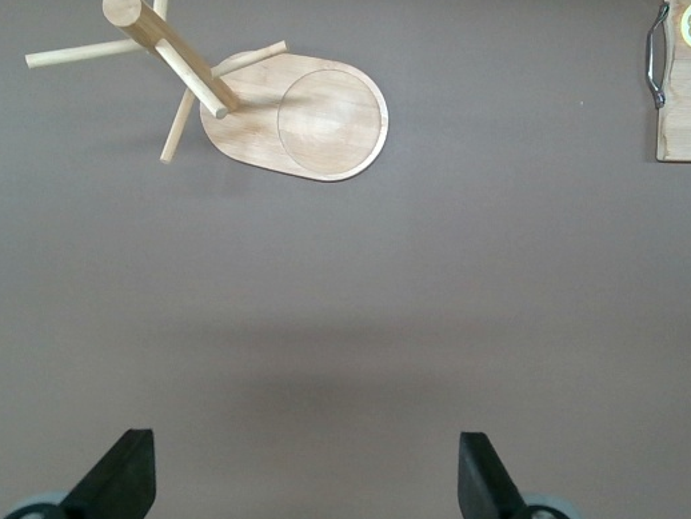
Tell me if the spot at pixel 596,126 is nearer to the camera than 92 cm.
yes
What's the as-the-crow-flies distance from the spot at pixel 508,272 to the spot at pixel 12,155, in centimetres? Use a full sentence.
The estimated distance from the spot at pixel 12,155 to the spot at pixel 508,272 is 61.1 cm.
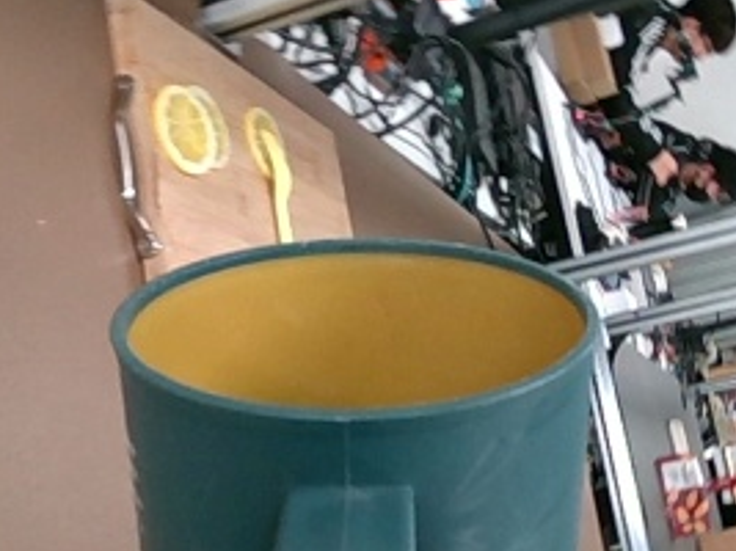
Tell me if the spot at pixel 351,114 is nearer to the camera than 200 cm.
yes
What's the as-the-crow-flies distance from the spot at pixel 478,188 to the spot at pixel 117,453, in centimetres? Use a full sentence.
The estimated distance from the spot at pixel 117,453 to the spot at pixel 478,188 is 102.1 cm.
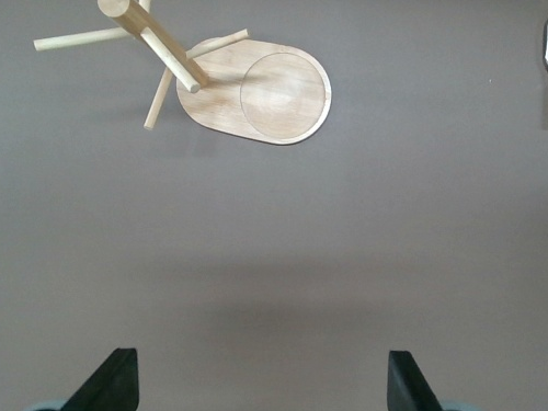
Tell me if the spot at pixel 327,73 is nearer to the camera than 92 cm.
yes
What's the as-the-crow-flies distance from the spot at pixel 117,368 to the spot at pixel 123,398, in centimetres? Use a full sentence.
The estimated distance from the spot at pixel 123,398 to the spot at pixel 117,368 is 1.2 cm.
